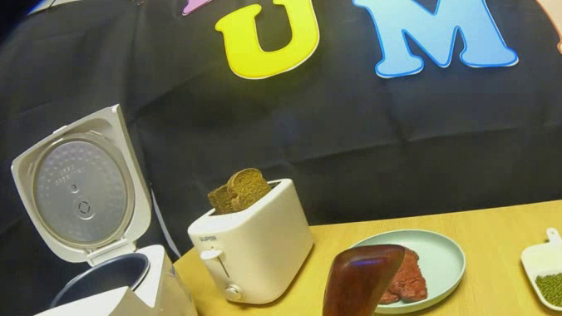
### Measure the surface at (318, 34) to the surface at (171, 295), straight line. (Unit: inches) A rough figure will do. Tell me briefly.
Best guess: 27 inches.

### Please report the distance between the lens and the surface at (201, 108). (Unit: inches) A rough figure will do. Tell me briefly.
Somewhere near 32 inches.

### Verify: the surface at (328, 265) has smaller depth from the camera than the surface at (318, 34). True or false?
True.

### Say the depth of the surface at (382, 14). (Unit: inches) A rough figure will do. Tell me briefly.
That's 22 inches.

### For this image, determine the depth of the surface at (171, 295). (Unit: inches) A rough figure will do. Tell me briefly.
Somewhere near 11 inches.

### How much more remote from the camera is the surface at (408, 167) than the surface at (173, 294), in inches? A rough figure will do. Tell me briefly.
12 inches behind.

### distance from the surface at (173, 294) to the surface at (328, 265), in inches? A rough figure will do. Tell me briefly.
I'd say 11 inches.

